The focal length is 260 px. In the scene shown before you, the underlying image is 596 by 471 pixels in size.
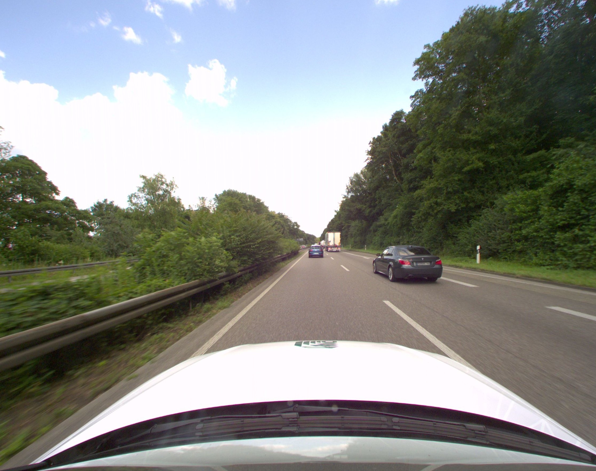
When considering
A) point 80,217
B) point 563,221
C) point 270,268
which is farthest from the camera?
point 80,217

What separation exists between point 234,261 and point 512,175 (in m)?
20.4

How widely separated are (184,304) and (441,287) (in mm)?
7765

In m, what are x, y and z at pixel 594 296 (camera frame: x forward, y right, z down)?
(6.41, 7.93, 1.61)

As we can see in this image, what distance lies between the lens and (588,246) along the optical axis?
32.7ft

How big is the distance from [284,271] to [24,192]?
36667 mm

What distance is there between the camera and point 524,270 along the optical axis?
35.6ft

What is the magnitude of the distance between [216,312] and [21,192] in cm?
4099

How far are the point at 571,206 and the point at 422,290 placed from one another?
8946 mm

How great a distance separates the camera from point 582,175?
402 inches

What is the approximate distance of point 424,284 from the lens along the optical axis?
361 inches

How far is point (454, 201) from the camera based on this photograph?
19.4m

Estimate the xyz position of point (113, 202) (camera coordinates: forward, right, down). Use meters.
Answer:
(57.92, -39.28, -6.93)

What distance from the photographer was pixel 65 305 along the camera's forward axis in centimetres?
330

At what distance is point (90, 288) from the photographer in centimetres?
373

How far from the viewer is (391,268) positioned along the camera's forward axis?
10.2 m

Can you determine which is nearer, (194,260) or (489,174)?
(194,260)

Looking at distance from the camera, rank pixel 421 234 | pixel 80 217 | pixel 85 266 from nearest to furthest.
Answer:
pixel 85 266 < pixel 421 234 < pixel 80 217

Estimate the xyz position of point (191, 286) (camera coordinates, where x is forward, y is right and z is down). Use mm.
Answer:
(5782, -2322, 1117)

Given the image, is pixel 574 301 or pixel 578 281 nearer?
pixel 574 301

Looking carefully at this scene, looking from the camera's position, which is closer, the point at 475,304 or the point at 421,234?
the point at 475,304

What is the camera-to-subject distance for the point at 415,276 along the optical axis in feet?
27.5

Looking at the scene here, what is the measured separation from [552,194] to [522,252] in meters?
3.34
